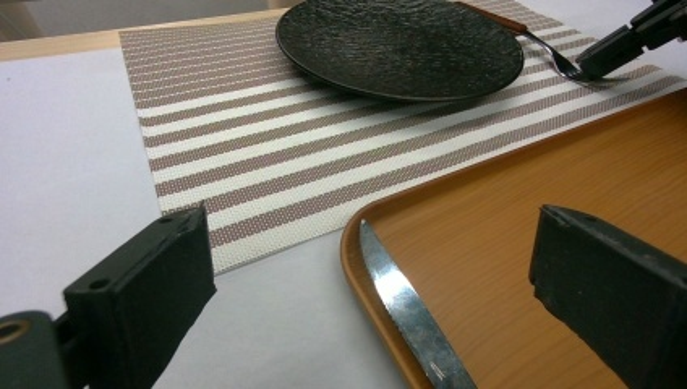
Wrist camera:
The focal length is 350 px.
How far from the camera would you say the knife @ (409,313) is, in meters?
0.147 m

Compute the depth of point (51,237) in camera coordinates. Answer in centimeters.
16.7 cm

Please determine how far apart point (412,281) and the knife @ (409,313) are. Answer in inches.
0.7 in

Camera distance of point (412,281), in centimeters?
16.1 cm

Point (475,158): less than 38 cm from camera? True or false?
true

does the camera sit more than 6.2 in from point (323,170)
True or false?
true

